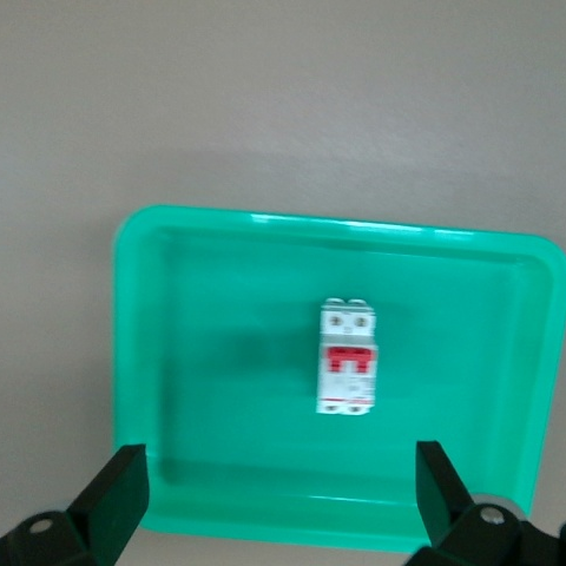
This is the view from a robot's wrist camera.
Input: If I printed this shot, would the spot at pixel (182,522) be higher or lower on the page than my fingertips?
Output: The spot at pixel (182,522) is lower in the shot.
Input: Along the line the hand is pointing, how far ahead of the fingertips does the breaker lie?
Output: It's 138 mm.
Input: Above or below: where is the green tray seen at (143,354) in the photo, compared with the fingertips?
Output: The green tray seen at (143,354) appears above the fingertips in the photo.
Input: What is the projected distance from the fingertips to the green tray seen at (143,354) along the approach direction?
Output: 194 mm from the fingertips.
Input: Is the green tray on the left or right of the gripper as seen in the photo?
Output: Left, as far as I can tell.
